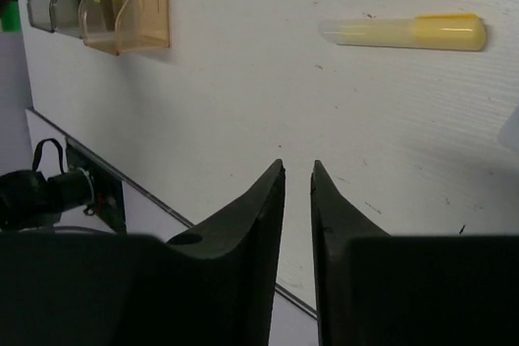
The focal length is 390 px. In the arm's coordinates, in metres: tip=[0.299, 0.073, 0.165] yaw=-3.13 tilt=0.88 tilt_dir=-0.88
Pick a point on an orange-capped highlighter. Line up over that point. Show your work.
Orange-capped highlighter: pixel (441, 30)
Going straight down, the gripper lands at: (439, 107)
Error right in the image ≈ 0.005 m
Error up in the image ≈ 0.052 m
Image right, in the arm's axes = (cos(yaw), sin(yaw)) = (cos(-3.13), sin(-3.13)) = (-1.000, -0.012)
Image up, in the arm's axes = (-sin(yaw), cos(yaw)) = (0.012, -1.000)
Move = error right × image right + error up × image up = 0.005 × (-1.000, -0.012) + 0.052 × (0.012, -1.000) = (-0.004, -0.052) m
Target = tip + move = (0.299, 0.073) + (-0.004, -0.052) = (0.295, 0.021) m
Length of the move = √((-0.004)² + (-0.052)²) = 0.052 m
Lined up before moving (within 0.02 m)? 0.052 ≥ 0.02, so no
